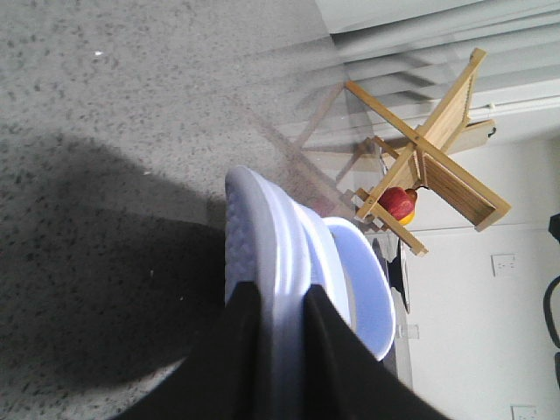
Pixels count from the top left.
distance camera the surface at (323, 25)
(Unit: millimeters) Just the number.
752
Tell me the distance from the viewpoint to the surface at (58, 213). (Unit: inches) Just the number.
6.7
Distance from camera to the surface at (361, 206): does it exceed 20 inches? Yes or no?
Yes.
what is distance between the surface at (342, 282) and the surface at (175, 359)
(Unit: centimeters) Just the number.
10.2
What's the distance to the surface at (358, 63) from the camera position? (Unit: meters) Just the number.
1.013
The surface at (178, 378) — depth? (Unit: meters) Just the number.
0.070
